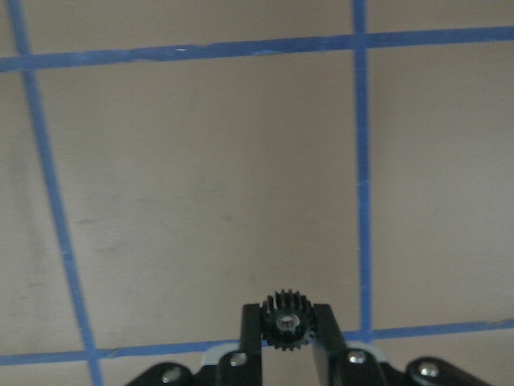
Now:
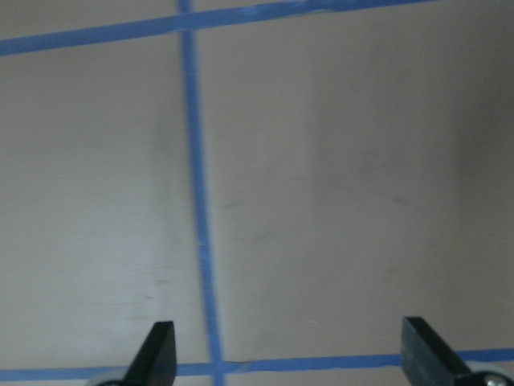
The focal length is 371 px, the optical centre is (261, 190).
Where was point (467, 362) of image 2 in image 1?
[346, 341]
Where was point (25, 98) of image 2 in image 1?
out of view
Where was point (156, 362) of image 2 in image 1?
on the gripper
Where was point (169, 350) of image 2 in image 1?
on the gripper
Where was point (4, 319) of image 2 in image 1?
out of view
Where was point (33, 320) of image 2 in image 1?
out of view
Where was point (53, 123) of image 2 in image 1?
out of view
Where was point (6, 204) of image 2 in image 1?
out of view
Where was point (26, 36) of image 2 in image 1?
out of view
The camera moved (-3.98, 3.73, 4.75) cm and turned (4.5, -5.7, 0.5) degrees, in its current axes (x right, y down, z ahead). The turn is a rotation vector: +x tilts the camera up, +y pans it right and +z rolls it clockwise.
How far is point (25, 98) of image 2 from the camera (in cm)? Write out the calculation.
Same point in image 1: out of view, so can't triangulate
Estimated depth: about 25.0 cm
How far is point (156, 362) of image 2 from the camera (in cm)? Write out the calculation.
Same point in image 1: it moves with the camera, so can't triangulate
Estimated depth: about 11.8 cm
